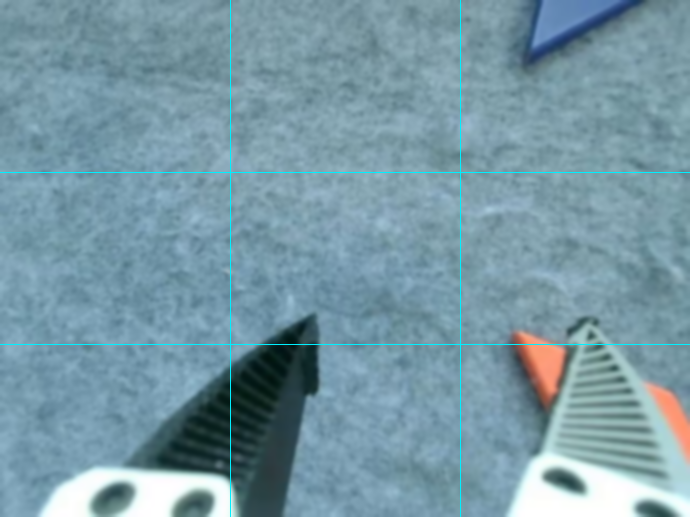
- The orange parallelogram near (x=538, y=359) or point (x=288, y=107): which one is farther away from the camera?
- point (x=288, y=107)
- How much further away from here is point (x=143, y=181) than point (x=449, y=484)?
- roughly 3.3cm
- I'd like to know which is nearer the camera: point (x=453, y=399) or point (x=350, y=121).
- point (x=453, y=399)
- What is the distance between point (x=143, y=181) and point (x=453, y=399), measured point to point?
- roughly 13.8cm
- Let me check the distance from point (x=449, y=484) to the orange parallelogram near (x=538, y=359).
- roughly 4.8cm
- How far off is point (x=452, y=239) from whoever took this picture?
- roughly 17.1cm
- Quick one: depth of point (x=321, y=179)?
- roughly 18.1cm
